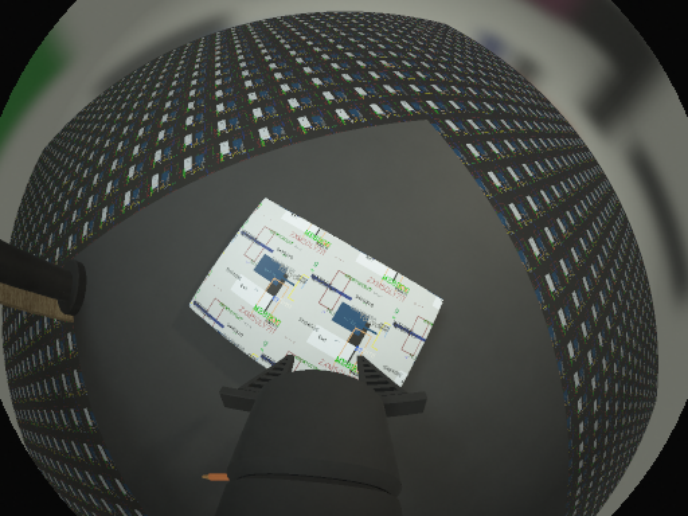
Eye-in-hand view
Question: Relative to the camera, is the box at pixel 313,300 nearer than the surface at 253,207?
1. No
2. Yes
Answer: 2.

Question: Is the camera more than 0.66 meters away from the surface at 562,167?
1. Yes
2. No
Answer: 1.

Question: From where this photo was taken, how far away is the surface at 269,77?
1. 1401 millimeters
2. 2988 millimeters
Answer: 1.

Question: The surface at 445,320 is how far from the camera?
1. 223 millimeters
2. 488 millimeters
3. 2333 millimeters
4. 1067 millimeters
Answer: 1.

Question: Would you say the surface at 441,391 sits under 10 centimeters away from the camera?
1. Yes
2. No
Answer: 2.

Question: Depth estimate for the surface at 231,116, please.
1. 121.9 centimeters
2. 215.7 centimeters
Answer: 1.

